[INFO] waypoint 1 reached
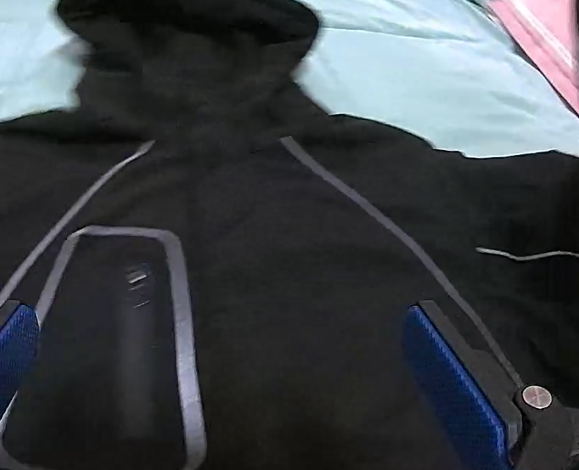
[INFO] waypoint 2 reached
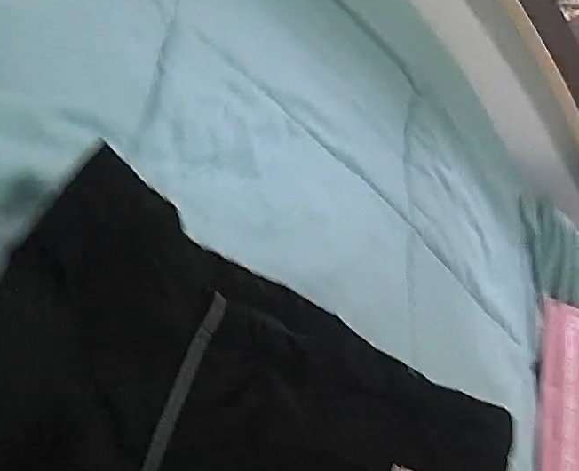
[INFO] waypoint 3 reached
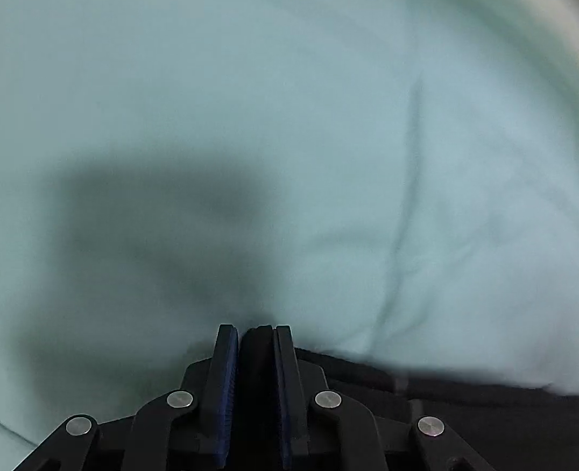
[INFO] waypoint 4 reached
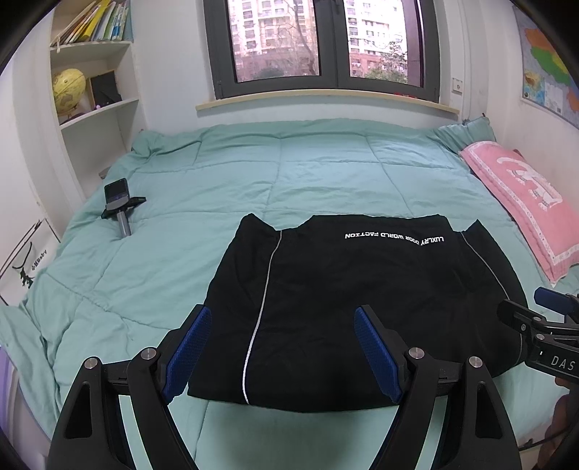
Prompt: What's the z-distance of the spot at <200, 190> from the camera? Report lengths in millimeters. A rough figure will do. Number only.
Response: 655

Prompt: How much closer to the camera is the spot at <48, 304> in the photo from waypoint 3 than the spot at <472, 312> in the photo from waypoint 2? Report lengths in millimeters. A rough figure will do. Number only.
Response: 640

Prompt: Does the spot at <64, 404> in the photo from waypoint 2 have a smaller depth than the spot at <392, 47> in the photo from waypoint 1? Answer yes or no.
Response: Yes.

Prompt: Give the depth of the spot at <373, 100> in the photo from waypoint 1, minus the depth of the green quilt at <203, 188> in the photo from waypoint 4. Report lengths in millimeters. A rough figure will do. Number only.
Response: -144

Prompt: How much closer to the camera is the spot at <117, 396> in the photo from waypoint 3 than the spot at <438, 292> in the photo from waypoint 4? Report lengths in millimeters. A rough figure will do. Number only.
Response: 126

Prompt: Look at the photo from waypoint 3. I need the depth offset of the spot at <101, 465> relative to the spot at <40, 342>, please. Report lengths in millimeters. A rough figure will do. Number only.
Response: -67

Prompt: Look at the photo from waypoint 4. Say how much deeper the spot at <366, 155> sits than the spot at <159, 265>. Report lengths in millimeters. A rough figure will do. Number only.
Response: 373

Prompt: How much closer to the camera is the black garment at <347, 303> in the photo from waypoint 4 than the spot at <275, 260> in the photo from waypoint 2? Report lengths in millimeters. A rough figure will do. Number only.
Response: 188

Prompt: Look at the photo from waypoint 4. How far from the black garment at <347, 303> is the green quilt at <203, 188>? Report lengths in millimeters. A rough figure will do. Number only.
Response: 582

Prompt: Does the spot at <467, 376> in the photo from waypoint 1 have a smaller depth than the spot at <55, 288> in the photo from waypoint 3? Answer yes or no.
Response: Yes.

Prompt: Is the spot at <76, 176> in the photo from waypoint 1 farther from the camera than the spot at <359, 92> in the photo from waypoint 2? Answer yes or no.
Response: No.

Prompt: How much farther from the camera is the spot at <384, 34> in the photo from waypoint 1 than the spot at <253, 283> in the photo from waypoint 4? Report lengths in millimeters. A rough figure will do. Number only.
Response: 340

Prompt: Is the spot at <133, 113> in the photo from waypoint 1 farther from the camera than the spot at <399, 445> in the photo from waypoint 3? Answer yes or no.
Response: Yes.

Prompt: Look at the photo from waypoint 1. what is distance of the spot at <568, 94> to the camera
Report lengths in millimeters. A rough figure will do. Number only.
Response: 580

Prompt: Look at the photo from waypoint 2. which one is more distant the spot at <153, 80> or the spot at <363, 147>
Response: spot at <363, 147>

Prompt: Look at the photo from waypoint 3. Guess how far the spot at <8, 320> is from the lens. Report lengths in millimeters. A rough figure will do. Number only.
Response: 116

